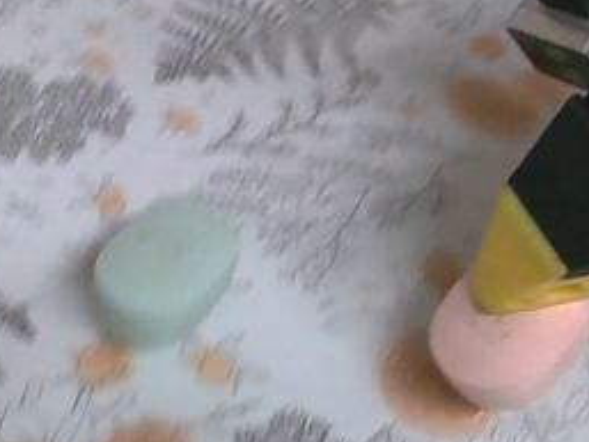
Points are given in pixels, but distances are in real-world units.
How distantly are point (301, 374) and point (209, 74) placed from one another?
0.570 feet

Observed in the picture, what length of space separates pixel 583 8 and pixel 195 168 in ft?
0.541

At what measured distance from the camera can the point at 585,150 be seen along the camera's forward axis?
28.2 cm

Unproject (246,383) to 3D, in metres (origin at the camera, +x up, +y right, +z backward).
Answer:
(-0.055, -0.017, -0.310)

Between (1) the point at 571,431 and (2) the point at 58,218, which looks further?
(2) the point at 58,218

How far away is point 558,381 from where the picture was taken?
1.097 feet

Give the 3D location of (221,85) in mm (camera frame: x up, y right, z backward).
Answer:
(65, -36, -426)

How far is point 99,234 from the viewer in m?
0.346

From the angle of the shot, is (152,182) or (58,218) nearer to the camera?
(58,218)

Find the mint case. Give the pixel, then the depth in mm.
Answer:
(166, 271), 304 mm

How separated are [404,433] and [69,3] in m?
0.283

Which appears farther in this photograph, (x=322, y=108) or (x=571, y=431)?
(x=322, y=108)

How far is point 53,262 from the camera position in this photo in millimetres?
332

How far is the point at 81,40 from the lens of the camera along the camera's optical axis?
1.426 feet

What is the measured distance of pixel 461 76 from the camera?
1.522 feet

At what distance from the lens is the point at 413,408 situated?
31.5 centimetres

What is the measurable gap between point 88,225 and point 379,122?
15.1 centimetres

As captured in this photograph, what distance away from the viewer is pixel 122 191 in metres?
0.365

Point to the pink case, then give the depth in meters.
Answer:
[509,342], 0.296 meters
